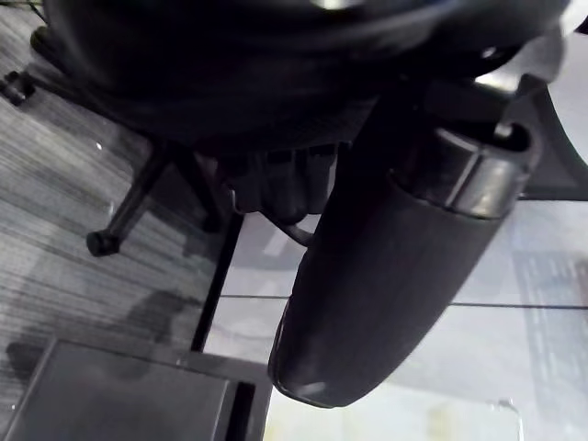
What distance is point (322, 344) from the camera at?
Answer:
68 millimetres, roughly.
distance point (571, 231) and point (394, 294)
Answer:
Best guess: 722 millimetres.
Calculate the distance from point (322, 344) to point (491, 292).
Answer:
629 millimetres
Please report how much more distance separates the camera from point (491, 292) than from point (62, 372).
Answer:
It's 264 millimetres deeper.
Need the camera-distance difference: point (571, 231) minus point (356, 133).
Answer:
Around 495 millimetres deeper.
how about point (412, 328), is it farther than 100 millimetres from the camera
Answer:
no
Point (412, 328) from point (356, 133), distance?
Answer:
About 46 millimetres apart.
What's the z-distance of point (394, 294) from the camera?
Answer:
Estimated at 56 millimetres.
